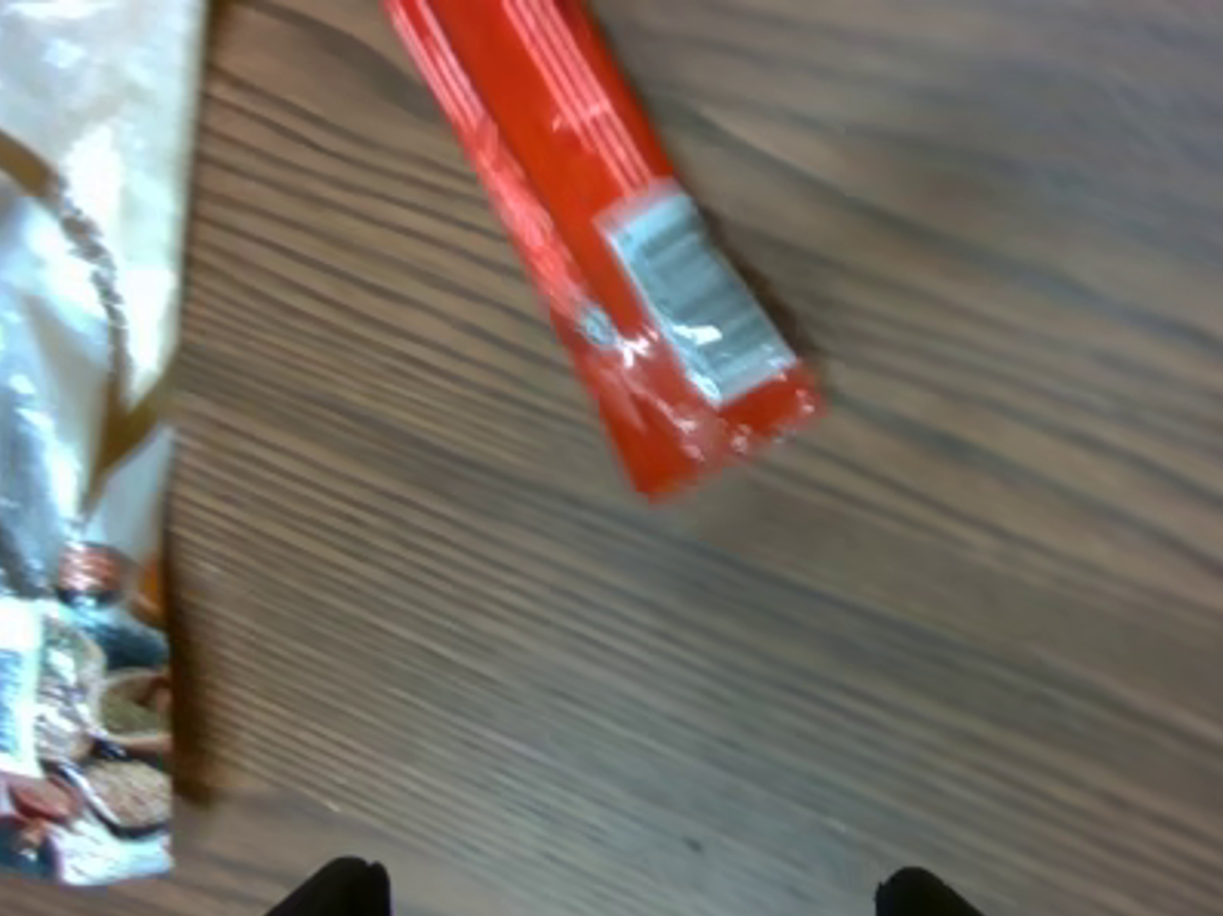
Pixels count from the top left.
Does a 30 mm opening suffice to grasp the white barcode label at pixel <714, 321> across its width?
yes

